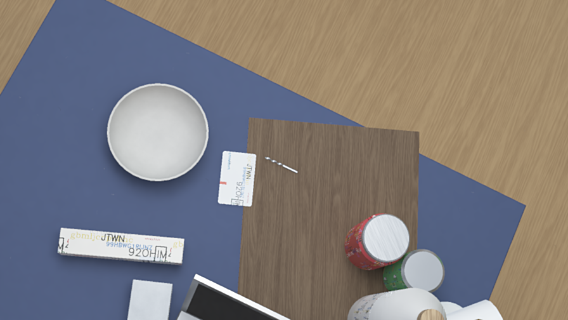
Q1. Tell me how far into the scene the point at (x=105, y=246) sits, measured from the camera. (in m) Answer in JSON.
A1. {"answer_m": 1.21}

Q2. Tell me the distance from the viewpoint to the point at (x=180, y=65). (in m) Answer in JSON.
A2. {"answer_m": 1.32}

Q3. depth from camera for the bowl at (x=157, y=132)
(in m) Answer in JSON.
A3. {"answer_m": 1.29}

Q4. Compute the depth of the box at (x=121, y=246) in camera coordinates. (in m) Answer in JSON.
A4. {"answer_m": 1.21}

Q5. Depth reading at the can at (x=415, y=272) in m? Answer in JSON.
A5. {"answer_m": 1.17}

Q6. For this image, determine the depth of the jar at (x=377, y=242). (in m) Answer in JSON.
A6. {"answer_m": 1.17}

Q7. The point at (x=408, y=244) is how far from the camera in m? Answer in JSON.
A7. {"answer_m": 1.17}

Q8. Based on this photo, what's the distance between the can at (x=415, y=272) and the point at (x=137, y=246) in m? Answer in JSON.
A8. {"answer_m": 0.42}

